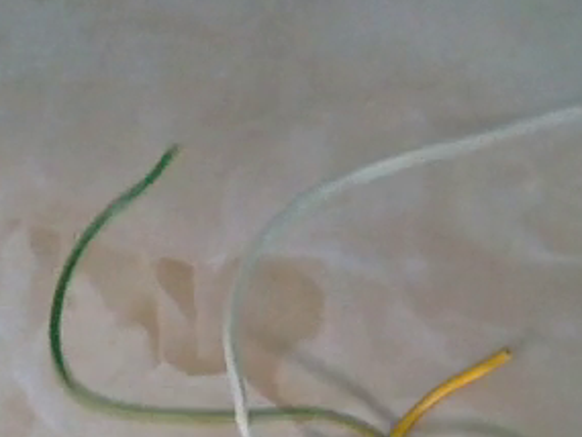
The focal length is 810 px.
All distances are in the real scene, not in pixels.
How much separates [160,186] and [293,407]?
5.5 cm

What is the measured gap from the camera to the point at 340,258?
149 millimetres

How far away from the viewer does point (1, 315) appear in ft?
0.62

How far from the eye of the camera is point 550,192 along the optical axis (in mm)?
131

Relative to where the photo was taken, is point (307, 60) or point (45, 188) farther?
point (45, 188)

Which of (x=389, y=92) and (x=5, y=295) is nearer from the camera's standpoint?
(x=389, y=92)

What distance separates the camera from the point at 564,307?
126mm

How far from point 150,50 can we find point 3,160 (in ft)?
0.15

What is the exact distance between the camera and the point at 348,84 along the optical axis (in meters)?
0.16

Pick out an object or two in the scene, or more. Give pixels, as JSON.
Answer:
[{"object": "green strand", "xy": [58, 329]}]

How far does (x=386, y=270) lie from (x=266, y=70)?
1.95 inches

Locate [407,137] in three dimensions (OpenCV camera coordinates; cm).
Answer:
(2.1, -1.4, 14.7)

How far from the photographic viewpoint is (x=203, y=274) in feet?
0.54

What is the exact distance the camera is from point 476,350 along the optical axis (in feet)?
0.43

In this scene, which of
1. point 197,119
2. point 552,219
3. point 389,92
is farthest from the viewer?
point 197,119

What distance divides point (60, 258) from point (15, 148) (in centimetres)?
3.1

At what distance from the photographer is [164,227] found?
6.71 inches

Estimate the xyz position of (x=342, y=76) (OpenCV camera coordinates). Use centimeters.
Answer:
(1.0, -2.7, 15.8)
